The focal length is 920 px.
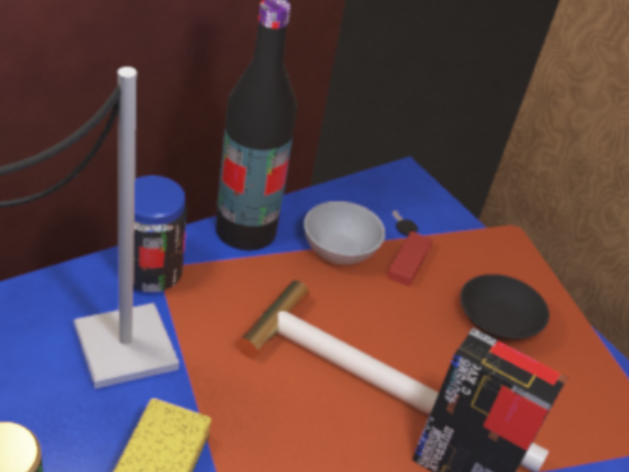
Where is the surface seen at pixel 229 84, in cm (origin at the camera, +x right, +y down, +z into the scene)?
(-12.1, -21.4, 130.6)

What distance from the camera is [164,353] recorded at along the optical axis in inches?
37.06

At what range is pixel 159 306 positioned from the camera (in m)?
1.010

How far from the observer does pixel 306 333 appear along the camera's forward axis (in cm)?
98.0

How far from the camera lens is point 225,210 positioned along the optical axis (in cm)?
107.1

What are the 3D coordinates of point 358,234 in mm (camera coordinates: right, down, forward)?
(52, -2, 1133)

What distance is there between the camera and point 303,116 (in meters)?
1.436

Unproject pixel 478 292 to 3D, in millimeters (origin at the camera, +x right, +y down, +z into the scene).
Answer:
(187, 66, 1085)

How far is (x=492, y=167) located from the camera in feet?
8.301

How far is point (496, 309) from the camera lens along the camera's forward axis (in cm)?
108.0

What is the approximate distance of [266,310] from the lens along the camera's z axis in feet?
3.266

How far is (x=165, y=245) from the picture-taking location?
97.3 centimetres
